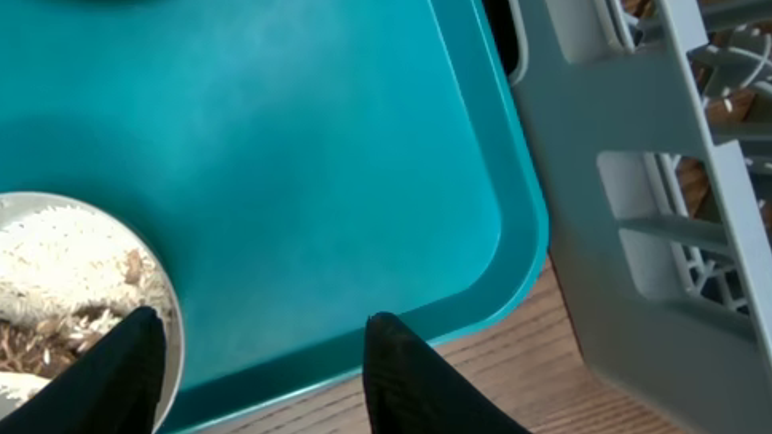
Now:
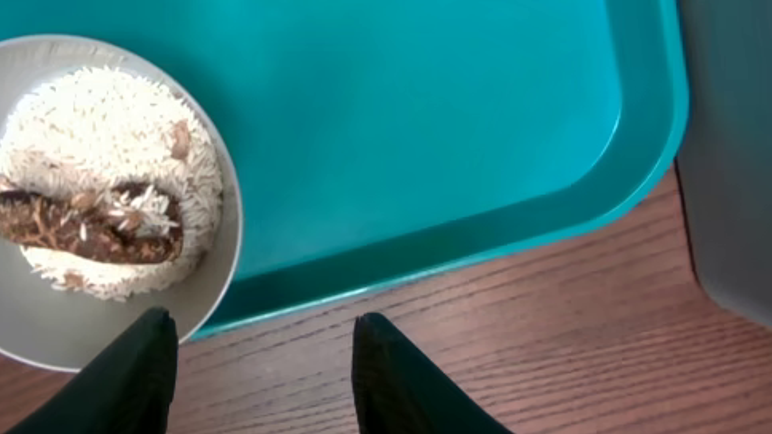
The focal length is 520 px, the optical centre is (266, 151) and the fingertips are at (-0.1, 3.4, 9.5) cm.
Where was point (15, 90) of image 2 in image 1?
out of view
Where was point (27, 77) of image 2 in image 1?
[0, 218]
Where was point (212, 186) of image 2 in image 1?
[161, 305]
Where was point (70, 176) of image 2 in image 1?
[36, 303]
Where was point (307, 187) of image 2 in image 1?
[245, 302]
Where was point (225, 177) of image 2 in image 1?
[171, 298]
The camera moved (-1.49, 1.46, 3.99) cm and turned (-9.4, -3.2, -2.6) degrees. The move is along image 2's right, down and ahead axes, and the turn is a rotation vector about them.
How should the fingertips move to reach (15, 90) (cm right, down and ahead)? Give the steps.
Match in image 1: out of view, so can't triangulate
Depth: about 19.6 cm
Right of the camera = (x - centre x) * depth / focal length = (15 - 266) * 19.6 / 520 = -9.5 cm
Down from the camera = (y - centre y) * depth / focal length = (90 - 151) * 19.6 / 520 = -2.3 cm
From the fingertips = (right, down, depth) - fingertips = (-9.5, -2.3, 19.6) - (-0.1, 3.4, 9.5) = (-9.4, -5.7, 10.1) cm
Between the fingers? no
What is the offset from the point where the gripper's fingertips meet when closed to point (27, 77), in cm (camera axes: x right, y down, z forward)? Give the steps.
Match in image 1: (0, 218)
Lens distortion: small
Corrected for the turn = (0, 218) rotated by (9.4, 3.2, 2.6) degrees = (36, 121)
Disparity in y = 121 - 77 = 44 px
Pixels from centre = 121 - 151 = -30 px
Depth = (focal length * move down - pixels from centre * move ahead) / disparity = (520 * 1.46 - (-30) * 3.99) / 44 = (759.2 - (-119.7)) / 44 = 878.9 / 44 = 20.0 cm
Right of the camera = (x - centre x) * depth / focal length = (27 - 266) * 20.0 / 520 = -9.2 cm
Down from the camera = (y - centre y) * depth / focal length = (77 - 151) * 20.0 / 520 = -2.8 cm
From the fingertips = (right, down, depth) - fingertips = (-9.2, -2.8, 20.0) - (-0.1, 3.4, 9.5) = (-9.1, -6.2, 10.5) cm
Between the fingers? no
